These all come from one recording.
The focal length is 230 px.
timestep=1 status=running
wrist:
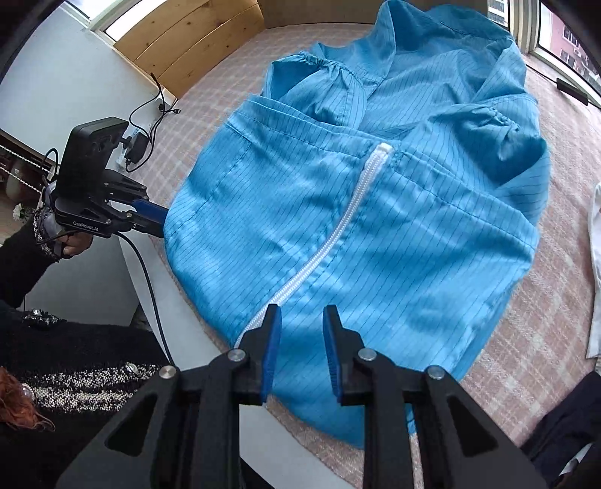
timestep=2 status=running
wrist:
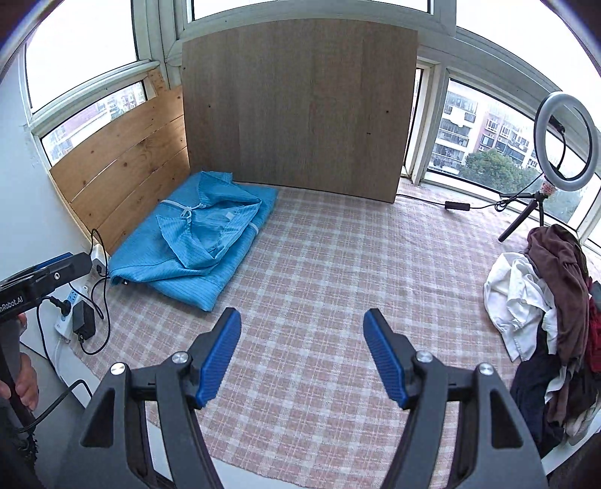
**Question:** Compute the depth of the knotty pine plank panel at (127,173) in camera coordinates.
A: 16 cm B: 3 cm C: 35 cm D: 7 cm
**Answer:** C

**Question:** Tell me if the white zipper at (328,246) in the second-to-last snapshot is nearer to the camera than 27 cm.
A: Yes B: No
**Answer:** A

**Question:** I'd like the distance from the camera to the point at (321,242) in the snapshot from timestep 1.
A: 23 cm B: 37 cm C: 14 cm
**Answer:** C

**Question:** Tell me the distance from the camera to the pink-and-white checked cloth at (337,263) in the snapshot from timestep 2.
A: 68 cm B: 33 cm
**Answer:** B

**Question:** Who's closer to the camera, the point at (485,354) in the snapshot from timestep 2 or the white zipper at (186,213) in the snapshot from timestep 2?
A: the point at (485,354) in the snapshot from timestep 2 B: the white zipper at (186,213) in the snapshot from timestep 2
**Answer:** A

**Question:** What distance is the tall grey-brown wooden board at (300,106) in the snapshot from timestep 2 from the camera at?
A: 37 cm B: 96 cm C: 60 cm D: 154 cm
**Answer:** A

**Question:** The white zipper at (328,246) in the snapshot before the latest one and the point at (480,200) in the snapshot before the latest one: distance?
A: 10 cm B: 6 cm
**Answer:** A

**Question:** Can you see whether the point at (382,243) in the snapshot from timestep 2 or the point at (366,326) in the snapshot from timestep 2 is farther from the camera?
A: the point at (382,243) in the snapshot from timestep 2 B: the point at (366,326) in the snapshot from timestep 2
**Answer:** A

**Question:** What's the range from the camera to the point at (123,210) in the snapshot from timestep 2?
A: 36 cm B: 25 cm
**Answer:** A

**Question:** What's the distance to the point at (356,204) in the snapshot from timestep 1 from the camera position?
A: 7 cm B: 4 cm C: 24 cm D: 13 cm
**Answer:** D

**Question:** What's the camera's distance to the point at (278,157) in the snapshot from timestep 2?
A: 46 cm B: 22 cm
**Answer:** A

